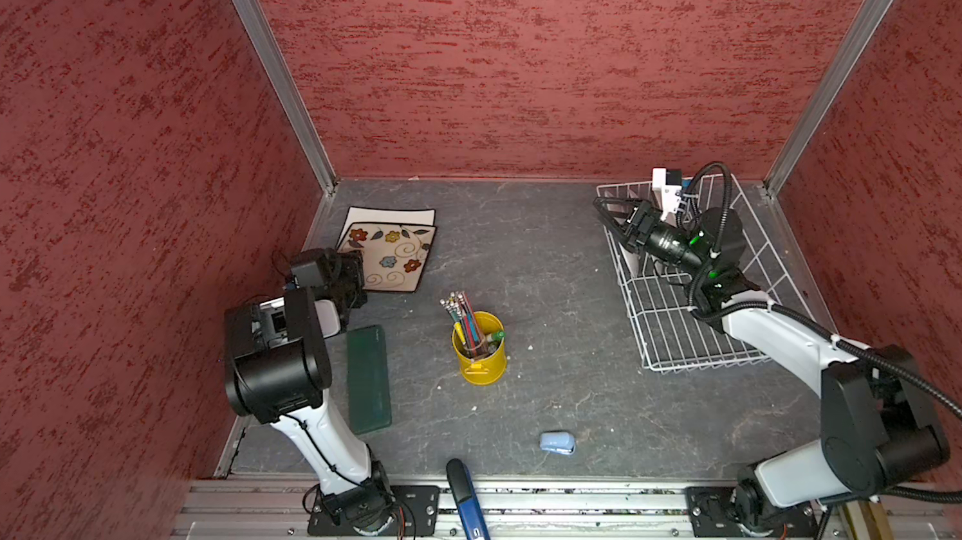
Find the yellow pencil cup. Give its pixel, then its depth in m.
(486, 369), 0.827 m
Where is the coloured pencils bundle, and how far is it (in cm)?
(474, 341), 84.2 cm
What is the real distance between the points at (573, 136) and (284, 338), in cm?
81.1
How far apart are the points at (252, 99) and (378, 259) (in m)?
0.41
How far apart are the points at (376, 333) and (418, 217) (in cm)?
32.0
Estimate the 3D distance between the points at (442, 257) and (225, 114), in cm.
50.9
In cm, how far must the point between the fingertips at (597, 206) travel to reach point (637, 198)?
8.8
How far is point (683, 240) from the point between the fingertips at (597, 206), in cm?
15.0
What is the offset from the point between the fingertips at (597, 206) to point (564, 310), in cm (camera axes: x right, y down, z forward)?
-4.0, 21.5, 21.8
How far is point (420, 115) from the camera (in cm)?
112.0
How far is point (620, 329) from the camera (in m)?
0.97
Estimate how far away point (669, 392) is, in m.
0.89
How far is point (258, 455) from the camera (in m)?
0.81
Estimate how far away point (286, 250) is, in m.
1.07
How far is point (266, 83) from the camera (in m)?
1.00
